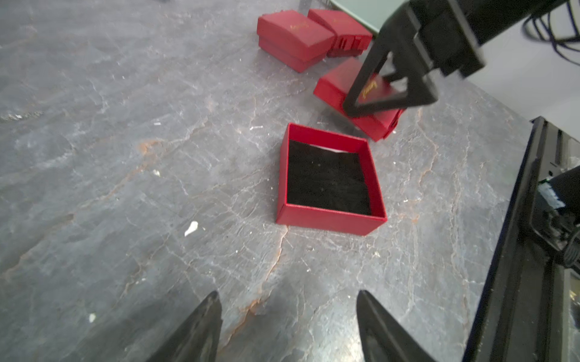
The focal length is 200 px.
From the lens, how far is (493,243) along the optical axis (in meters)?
0.214

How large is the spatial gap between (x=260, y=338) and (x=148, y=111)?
20.3 centimetres

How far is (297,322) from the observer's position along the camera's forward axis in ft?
0.434

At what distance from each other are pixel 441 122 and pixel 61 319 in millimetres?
456

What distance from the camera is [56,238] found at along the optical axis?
0.124 m

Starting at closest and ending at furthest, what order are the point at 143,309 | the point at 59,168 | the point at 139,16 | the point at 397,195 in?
the point at 143,309 → the point at 59,168 → the point at 397,195 → the point at 139,16

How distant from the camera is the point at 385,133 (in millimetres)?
214

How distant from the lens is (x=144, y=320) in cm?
11.4

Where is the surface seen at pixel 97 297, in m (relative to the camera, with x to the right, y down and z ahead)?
(-0.108, 0.061, 0.115)

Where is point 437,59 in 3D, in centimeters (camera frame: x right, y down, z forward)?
(11.5, -8.9, 15.6)

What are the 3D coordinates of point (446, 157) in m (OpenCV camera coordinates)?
(0.217, -0.032, 0.277)

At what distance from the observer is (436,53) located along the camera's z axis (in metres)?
0.154

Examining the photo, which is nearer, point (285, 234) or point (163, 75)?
point (285, 234)

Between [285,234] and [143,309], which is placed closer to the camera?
[143,309]

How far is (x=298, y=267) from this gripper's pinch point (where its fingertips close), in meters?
0.057

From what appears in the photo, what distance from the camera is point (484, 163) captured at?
0.294 m

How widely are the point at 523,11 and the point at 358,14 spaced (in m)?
0.380

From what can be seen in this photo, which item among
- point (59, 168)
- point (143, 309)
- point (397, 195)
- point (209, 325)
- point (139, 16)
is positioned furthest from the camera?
point (139, 16)

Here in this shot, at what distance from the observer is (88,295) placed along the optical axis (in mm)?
114

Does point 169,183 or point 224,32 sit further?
point 224,32

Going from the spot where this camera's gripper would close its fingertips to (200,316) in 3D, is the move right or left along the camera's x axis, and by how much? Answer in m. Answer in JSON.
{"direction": "left", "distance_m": 0.033}

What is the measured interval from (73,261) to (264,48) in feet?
1.018

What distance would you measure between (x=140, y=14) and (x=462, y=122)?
1.693 ft

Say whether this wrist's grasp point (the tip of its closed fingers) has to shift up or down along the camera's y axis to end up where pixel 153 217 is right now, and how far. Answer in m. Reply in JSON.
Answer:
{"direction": "up", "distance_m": 0.028}

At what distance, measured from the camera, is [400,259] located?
0.176 meters

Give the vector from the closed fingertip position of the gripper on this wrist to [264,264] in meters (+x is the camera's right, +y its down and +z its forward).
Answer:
(-0.017, 0.005, 0.051)

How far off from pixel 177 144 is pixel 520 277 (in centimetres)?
34.4
